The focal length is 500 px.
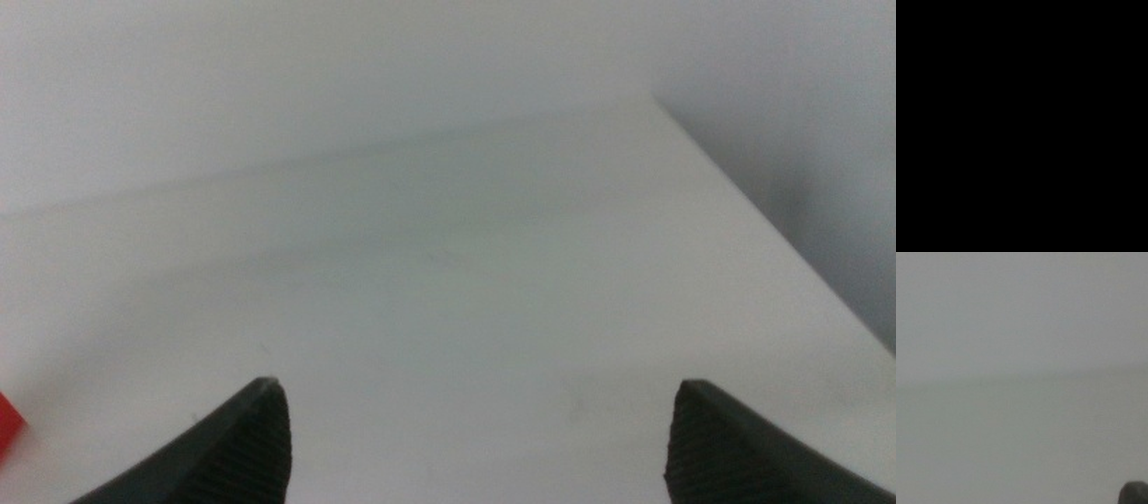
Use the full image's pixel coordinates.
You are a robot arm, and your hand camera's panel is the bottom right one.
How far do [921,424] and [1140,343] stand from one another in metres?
0.290

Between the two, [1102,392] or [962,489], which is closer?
[962,489]

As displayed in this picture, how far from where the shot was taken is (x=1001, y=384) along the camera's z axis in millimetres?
663

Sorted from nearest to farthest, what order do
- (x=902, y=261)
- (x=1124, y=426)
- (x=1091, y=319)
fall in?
(x=1124, y=426) < (x=902, y=261) < (x=1091, y=319)

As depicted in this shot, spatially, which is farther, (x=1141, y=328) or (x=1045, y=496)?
(x=1141, y=328)

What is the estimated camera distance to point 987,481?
1.508ft

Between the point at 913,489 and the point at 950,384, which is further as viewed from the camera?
the point at 950,384

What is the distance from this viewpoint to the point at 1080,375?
665 millimetres

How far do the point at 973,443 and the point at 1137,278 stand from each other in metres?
0.278

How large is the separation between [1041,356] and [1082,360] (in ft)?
0.173

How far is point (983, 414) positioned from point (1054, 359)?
0.423 ft

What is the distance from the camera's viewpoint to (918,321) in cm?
62.2

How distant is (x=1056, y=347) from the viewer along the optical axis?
650 millimetres

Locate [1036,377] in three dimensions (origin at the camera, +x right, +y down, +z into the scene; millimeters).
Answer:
(19, -1, 664)

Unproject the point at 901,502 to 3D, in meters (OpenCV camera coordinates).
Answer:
(-0.107, 0.111, 0.436)

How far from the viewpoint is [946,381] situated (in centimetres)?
65.8

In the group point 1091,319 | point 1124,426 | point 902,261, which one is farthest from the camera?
point 1091,319

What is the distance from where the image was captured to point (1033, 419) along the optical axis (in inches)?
22.24

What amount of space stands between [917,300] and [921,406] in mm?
131

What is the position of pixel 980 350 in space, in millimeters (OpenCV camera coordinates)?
(-53, -35, 643)

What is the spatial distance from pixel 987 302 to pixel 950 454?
20.5 centimetres

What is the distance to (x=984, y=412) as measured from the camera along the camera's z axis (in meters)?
0.588

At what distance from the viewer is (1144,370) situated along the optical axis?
2.175ft
